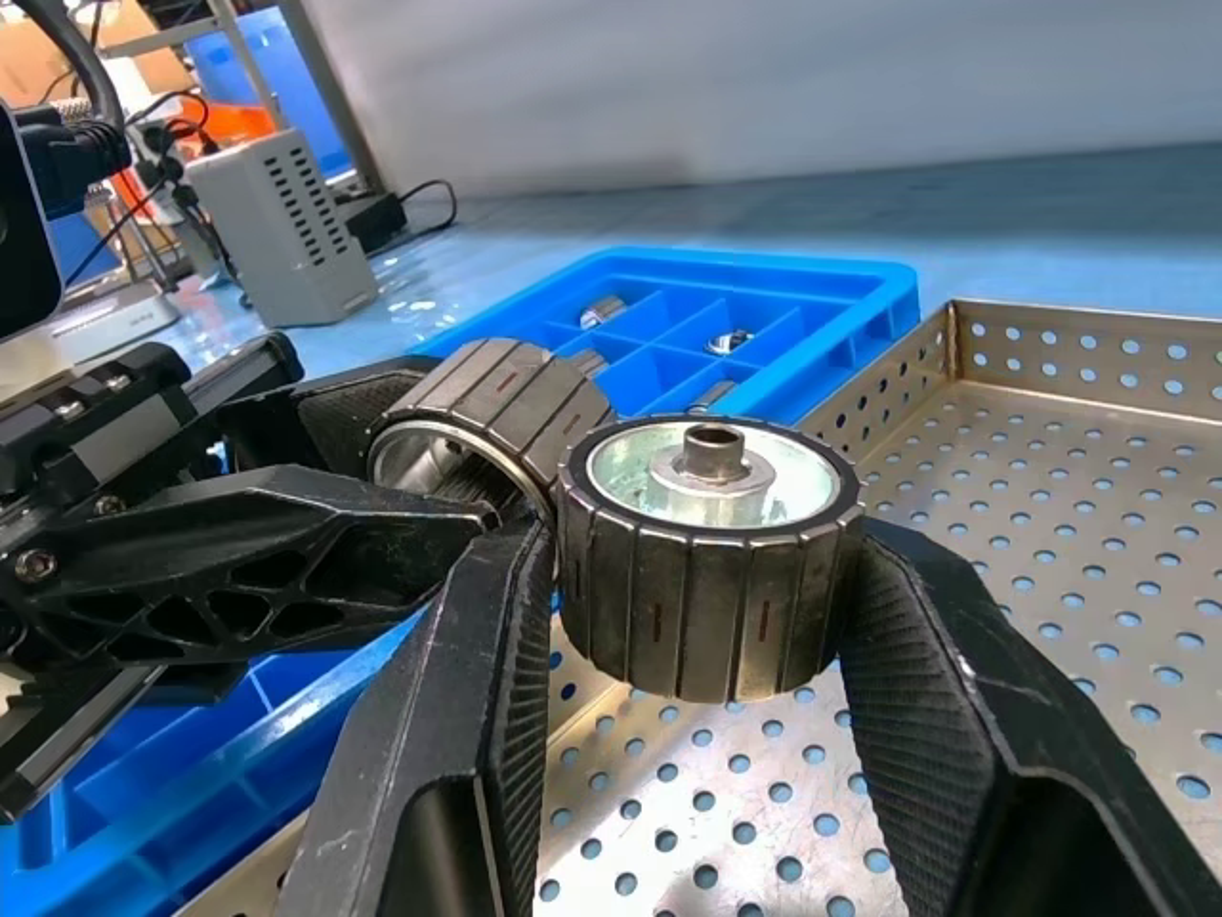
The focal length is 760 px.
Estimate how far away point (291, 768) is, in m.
0.191
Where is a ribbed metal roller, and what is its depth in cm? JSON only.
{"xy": [709, 554], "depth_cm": 7.6}
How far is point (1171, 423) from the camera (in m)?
0.279
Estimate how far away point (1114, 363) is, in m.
0.290
